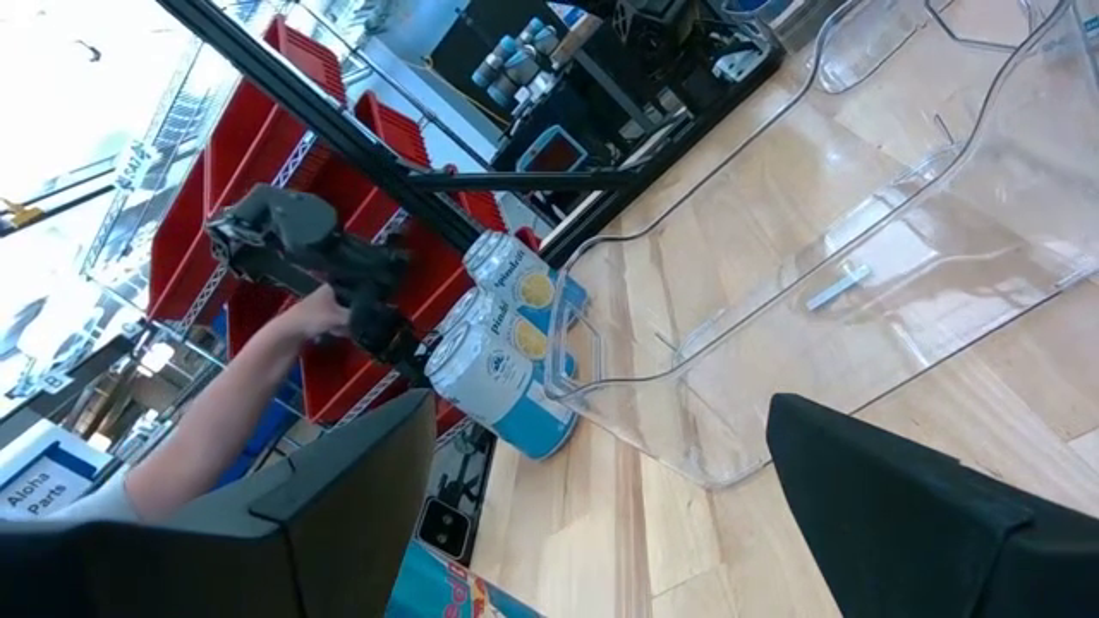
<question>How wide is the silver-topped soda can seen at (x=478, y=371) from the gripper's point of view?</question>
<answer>Something like 2.5 inches.</answer>
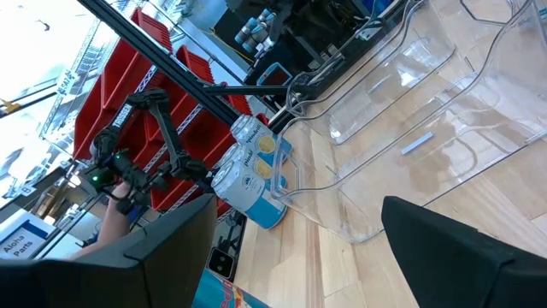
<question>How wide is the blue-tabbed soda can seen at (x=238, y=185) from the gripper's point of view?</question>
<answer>Something like 2.5 inches.</answer>
